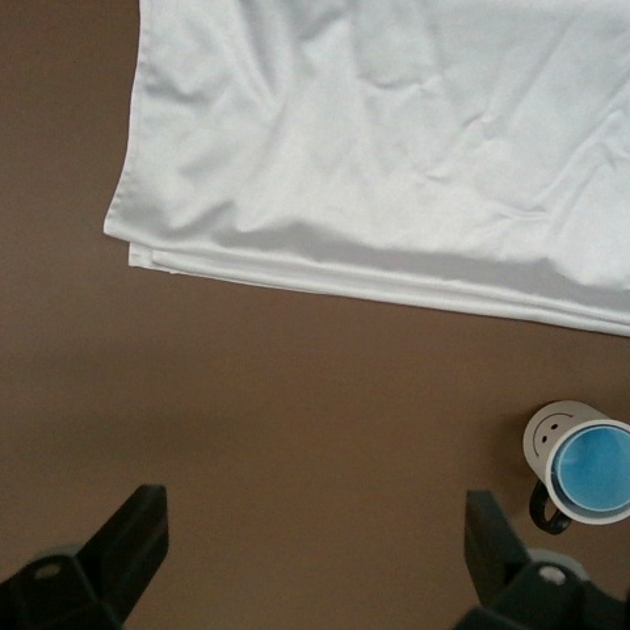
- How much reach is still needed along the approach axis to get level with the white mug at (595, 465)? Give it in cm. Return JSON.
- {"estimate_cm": 28.8}
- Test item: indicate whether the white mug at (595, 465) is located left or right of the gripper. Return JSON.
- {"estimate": "right"}
